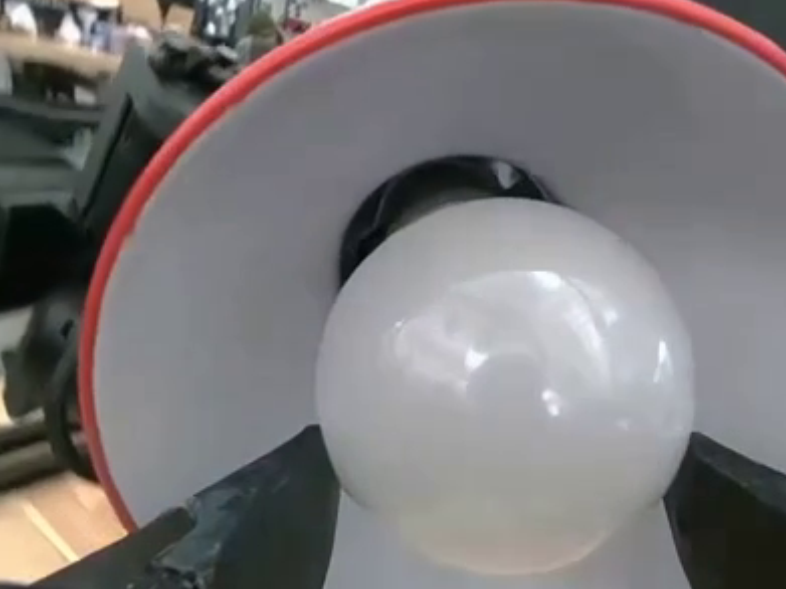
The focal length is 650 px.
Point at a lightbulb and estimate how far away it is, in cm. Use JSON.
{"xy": [499, 386], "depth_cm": 8.6}
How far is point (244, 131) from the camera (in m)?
0.095
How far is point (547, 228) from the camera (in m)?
0.095
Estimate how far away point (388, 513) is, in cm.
9.1
